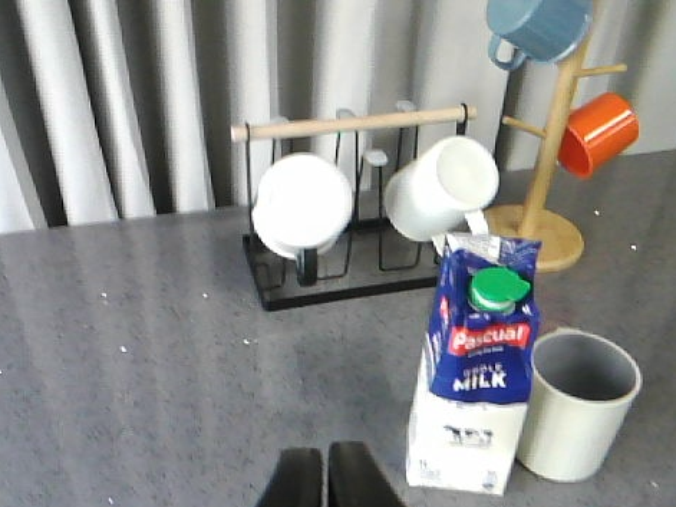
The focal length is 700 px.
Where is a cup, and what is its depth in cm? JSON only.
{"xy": [587, 381], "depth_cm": 58.1}
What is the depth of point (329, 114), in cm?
85.2
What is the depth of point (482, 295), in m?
0.45
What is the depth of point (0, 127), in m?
0.75
